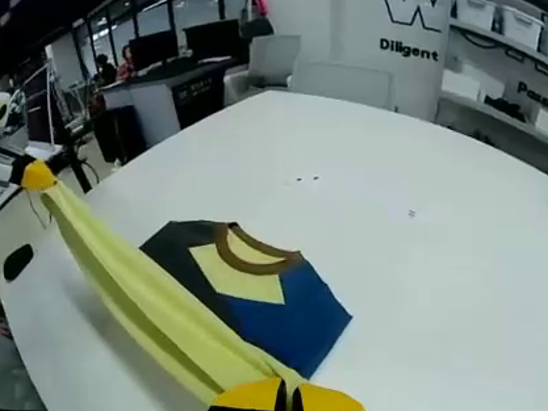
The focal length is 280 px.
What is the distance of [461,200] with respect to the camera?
0.487 m

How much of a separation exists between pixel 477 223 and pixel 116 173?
0.857m

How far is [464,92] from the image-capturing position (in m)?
1.474

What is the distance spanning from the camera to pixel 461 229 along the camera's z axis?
0.419 m

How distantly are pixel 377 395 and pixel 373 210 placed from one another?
31.4 centimetres

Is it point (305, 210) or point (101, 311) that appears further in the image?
point (305, 210)

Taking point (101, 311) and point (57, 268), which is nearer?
point (101, 311)

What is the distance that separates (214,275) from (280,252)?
10.0 cm

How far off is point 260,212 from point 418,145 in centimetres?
51.0

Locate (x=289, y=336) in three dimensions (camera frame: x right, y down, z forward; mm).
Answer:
(18, 147, 286)

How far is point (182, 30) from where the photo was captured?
3322 mm

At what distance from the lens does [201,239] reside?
42.6 centimetres

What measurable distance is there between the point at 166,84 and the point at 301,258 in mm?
2081

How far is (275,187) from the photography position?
536 millimetres

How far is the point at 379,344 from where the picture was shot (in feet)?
0.897

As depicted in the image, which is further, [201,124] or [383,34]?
[383,34]

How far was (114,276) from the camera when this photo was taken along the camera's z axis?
17.0 centimetres

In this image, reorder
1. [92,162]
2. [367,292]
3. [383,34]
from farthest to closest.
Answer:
[92,162]
[383,34]
[367,292]

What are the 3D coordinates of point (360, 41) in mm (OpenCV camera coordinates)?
(778, -1574, 2174)

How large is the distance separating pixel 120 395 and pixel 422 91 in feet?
9.147

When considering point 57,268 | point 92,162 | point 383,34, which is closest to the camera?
point 57,268

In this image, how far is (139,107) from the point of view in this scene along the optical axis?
7.277 feet

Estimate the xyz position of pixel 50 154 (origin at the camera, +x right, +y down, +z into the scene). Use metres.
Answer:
(-0.586, -0.169, 0.552)
